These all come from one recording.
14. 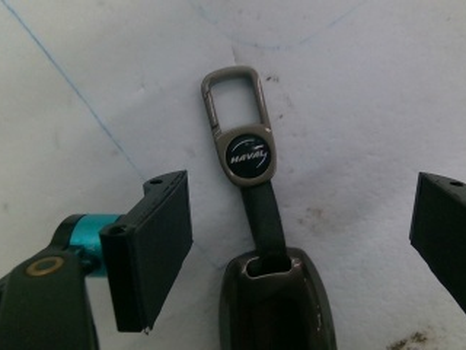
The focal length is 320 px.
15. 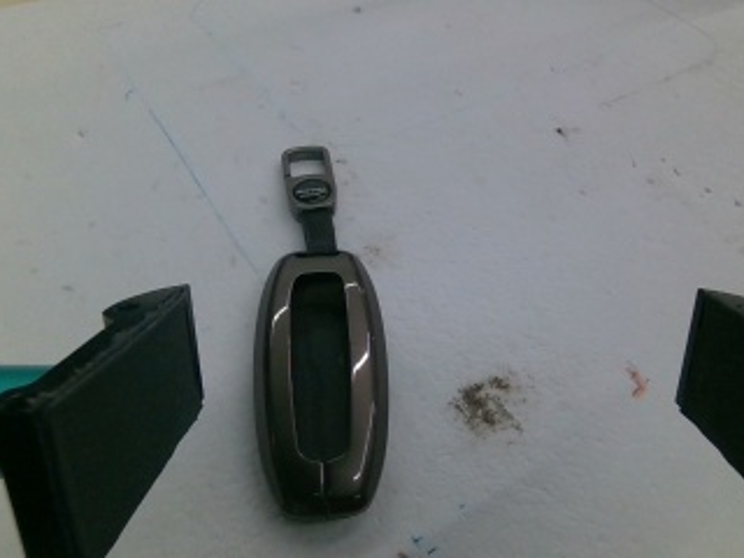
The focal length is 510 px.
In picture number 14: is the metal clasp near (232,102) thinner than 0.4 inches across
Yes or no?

No.

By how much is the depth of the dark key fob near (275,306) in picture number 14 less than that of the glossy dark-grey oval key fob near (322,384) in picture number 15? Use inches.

1.9 inches.

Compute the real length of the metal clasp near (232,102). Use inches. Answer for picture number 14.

Approx. 1.7 inches.

